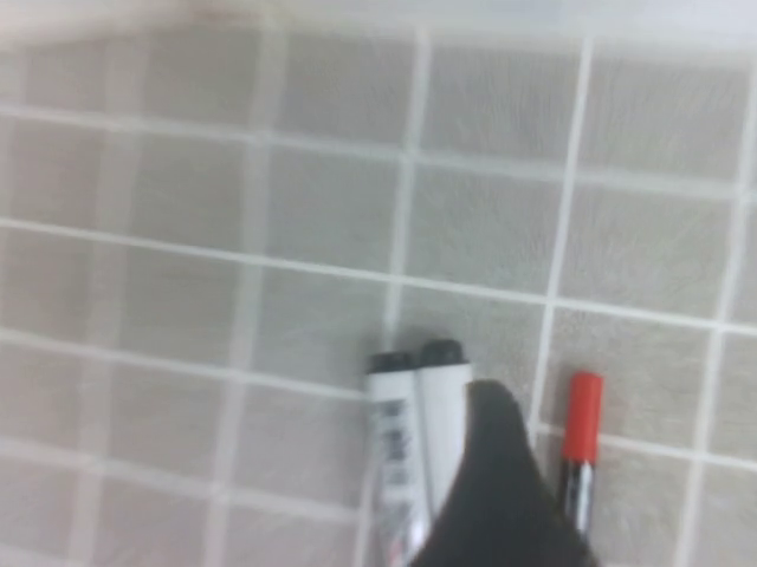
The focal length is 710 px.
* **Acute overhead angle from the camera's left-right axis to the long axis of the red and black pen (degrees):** 86
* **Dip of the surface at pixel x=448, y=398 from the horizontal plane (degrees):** 6
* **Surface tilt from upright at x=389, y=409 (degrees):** 40
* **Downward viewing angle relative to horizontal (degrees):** 80
